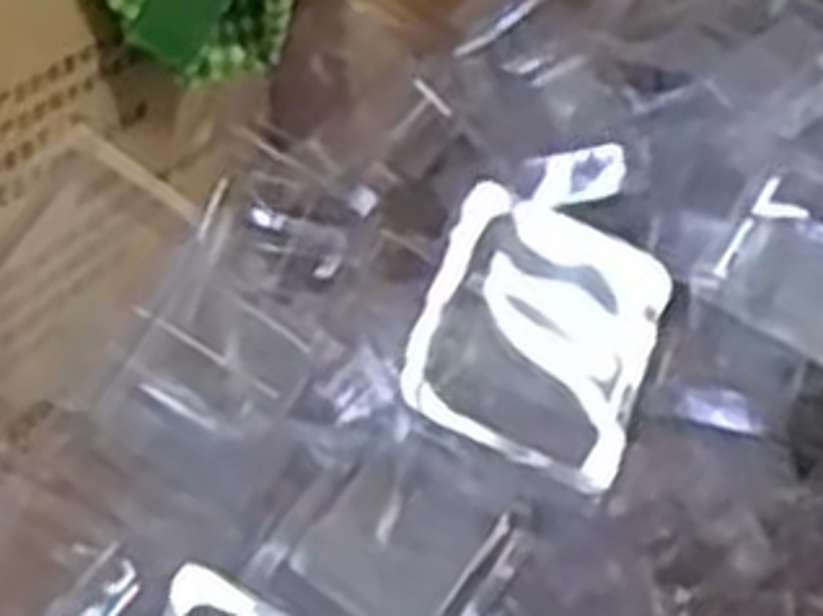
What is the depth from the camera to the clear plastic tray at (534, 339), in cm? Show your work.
Opposite edges: (585, 220), (490, 453)
Actual size across the line of sight ≈ 8.4 cm
Size in the image = √((585 - 490)² + (453 - 220)²) = 252 px
Focal length ≈ 1830 px
Distance = focal length · actual size / size in the image = 1830 · 8.4 / 252 = 61.0 cm
